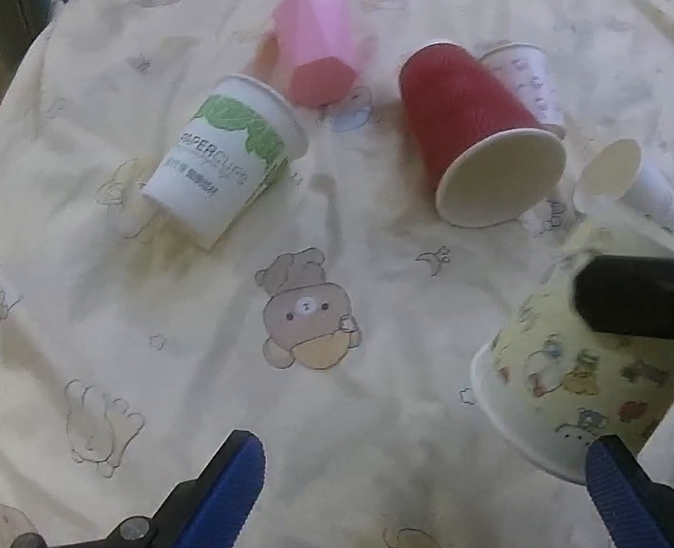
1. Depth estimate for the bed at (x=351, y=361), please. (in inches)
about 8.6 in
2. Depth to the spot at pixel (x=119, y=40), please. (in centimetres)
about 28.5 cm
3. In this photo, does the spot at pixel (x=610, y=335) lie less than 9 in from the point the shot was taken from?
yes
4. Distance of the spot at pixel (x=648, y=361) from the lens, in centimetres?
about 8.7 cm
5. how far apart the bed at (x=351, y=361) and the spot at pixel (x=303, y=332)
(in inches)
about 1.2 in
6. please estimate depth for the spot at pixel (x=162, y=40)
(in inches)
about 11.9 in
